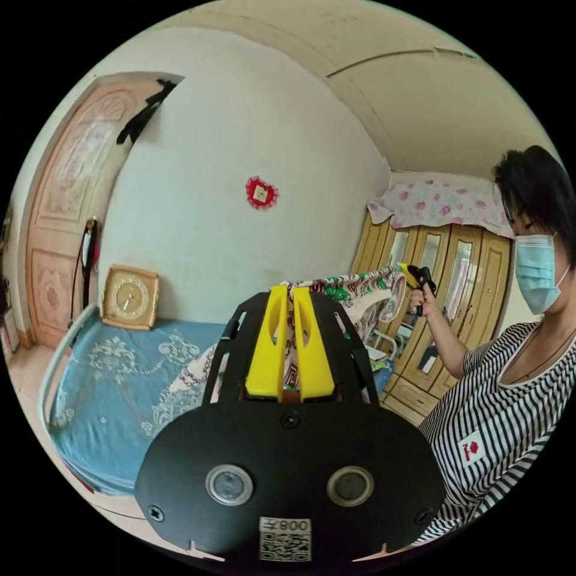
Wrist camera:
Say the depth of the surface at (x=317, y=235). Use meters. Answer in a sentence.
In this image, the depth of the surface at (x=317, y=235) is roughly 1.635 m.

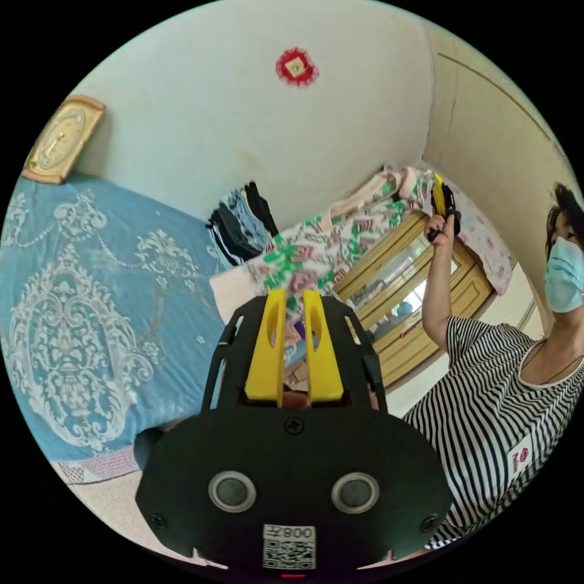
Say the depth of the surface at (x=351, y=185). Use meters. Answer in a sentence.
In this image, the depth of the surface at (x=351, y=185) is roughly 1.402 m.

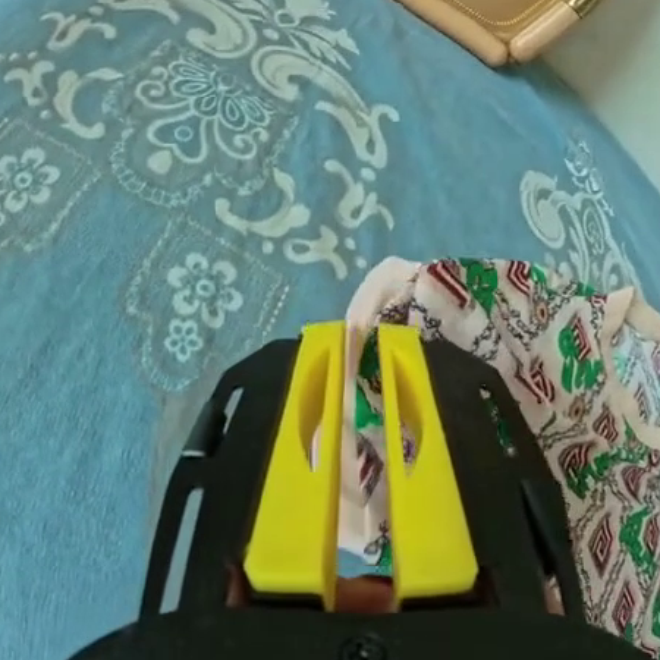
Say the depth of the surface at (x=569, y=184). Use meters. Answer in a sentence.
In this image, the depth of the surface at (x=569, y=184) is roughly 0.403 m.

